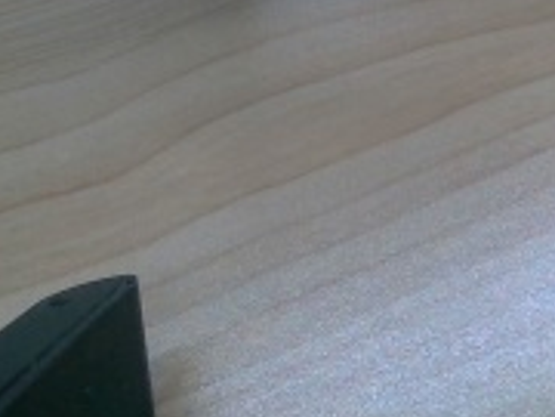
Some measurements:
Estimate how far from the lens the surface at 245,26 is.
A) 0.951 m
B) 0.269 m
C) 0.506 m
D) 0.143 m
D) 0.143 m
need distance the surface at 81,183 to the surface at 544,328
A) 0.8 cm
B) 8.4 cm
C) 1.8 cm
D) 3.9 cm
B) 8.4 cm
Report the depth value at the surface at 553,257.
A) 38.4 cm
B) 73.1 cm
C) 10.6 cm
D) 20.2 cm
C) 10.6 cm
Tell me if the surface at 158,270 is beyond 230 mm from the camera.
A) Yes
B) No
B) No
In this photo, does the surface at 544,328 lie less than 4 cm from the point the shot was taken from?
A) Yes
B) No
B) No
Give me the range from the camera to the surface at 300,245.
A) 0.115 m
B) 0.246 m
A) 0.115 m
